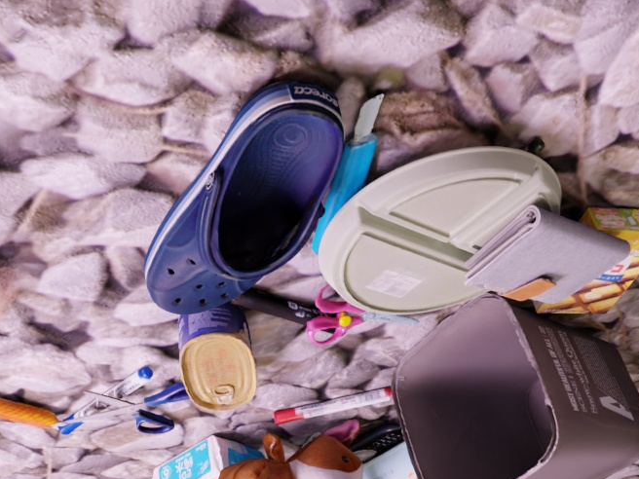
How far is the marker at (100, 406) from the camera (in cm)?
96.8
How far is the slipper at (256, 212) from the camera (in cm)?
71.7
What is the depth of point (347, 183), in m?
0.741
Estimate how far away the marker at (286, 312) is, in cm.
89.0
